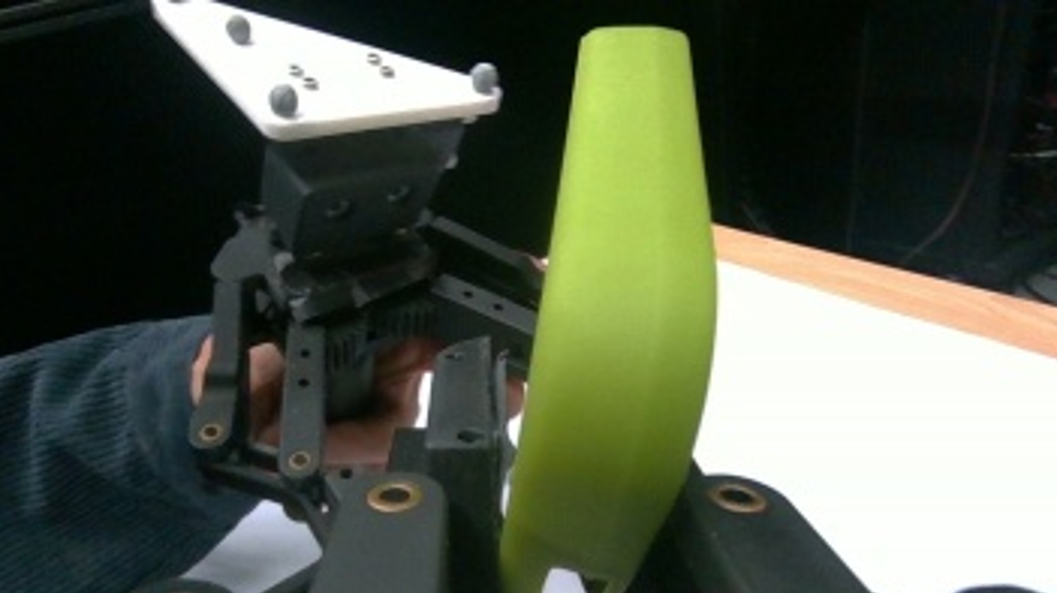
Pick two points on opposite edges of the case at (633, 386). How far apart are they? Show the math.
True span ≈ 1.6 cm
Edge pixels: (530, 369), (703, 398)
Span in pixels = sqrt((703 - 530)^2 + (398 - 369)^2) = 175 px
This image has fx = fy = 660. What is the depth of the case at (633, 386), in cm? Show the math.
Distance from the camera = focal length * true span / span in pixels = 660 * 1.6 / 175 = 6.0 cm
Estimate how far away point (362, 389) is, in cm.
20.9
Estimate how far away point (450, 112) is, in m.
0.173
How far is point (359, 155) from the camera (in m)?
0.180
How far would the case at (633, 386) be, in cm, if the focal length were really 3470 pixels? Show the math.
Distance from the camera = focal length * true span / span in pixels = 3470 * 1.6 / 175 = 31.7 cm
